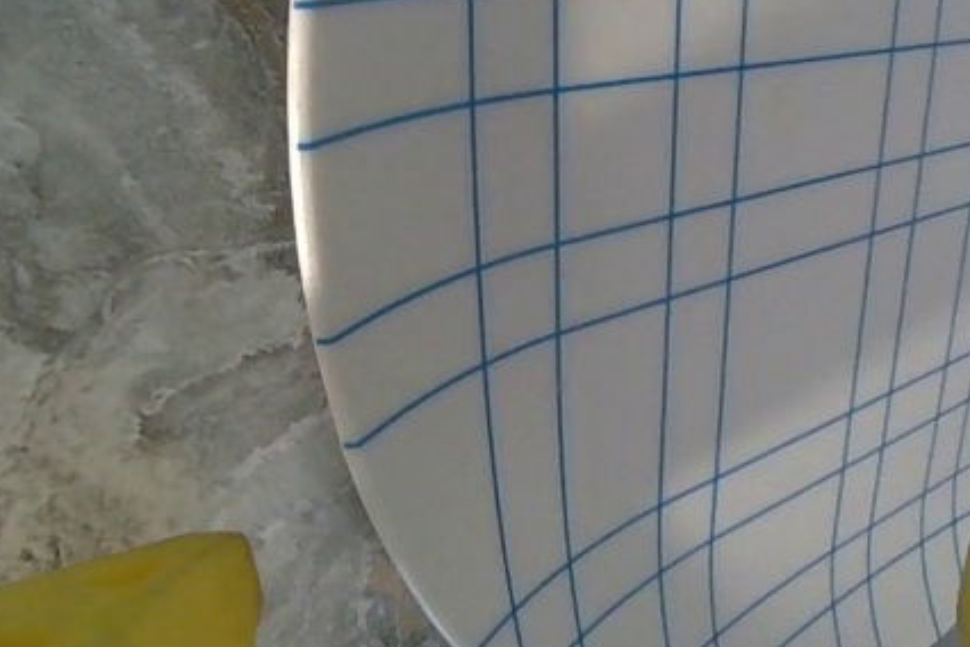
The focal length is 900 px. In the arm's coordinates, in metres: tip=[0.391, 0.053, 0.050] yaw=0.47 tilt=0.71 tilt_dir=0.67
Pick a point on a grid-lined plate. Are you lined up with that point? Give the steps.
Grid-lined plate: at (775, 60)
Spot straight below the gripper: (476, 476)
Gap right in the picture: about 0.061 m
Gap up in the picture: about 0.047 m
Picture right, in the arm's axes = (cos(yaw), sin(yaw)) = (cos(0.47), sin(0.47)) = (0.892, 0.453)
Picture up, in the arm's axes = (-sin(yaw), cos(yaw)) = (-0.453, 0.892)
Move = gap right * picture right + gap up * picture up = 0.061 * (0.892, 0.453) + 0.047 * (-0.453, 0.892) = (0.033, 0.070) m
Goal = tip + move = (0.391, 0.053) + (0.033, 0.070) = (0.424, 0.123) m
Distance to move = sqrt(0.033^2 + 0.070^2) = 0.077 m
Lined up (within 0.02 m)? 0.077 >= 0.02, so no
